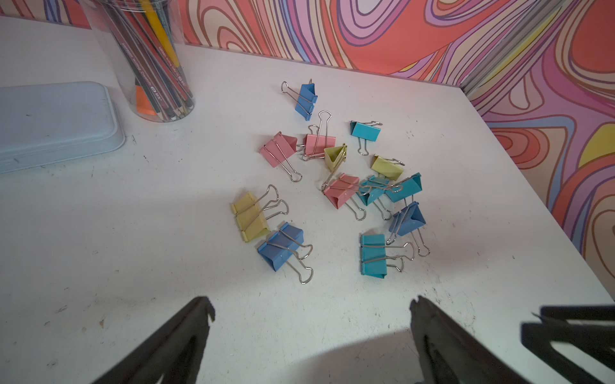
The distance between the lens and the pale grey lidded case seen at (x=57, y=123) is 23.4 centimeters.
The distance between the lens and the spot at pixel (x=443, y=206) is 39.6 centimeters.
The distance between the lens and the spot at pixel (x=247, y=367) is 21.0 centimeters.
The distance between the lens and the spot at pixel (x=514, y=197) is 47.4 centimeters.
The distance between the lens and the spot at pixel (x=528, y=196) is 49.4 centimeters.
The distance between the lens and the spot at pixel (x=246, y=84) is 39.4 centimeters.
